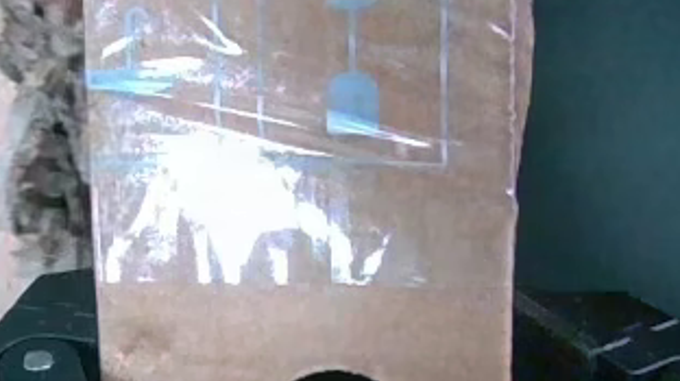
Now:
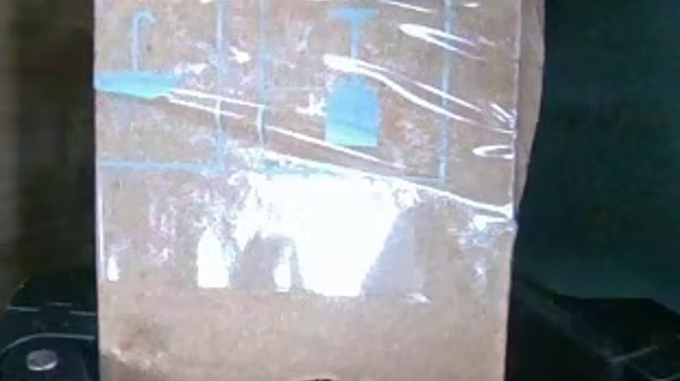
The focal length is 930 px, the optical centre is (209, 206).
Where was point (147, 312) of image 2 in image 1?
moved
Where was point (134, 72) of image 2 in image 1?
moved
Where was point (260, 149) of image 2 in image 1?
moved
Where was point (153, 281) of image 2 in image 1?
moved
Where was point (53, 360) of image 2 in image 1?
on the gripper
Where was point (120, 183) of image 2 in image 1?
moved
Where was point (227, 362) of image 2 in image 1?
moved
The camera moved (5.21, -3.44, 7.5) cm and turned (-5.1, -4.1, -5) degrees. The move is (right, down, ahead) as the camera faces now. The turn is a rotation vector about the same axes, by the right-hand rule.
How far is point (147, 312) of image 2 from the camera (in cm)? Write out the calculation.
Match in image 1: it moved, so can't triangulate
Depth ≈ 12.4 cm
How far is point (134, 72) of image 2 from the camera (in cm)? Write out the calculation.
Match in image 1: it moved, so can't triangulate
Depth ≈ 12.0 cm
